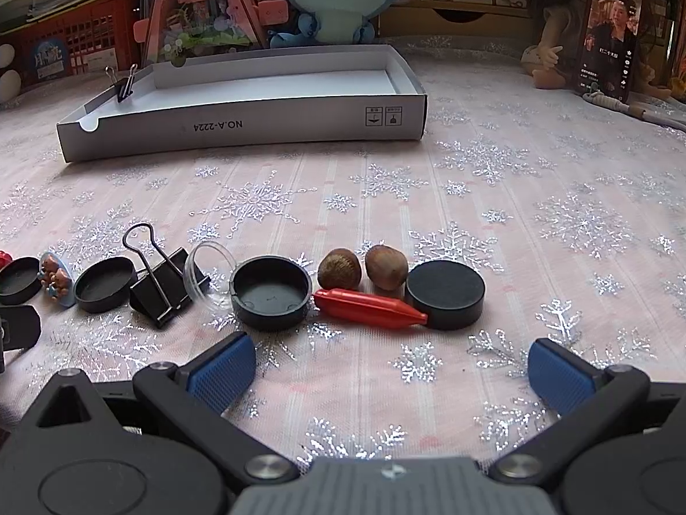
object width the black lid @ (446, 289): 3.2 centimetres
estimated depth of the binder clip @ (157, 294): 16.1 centimetres
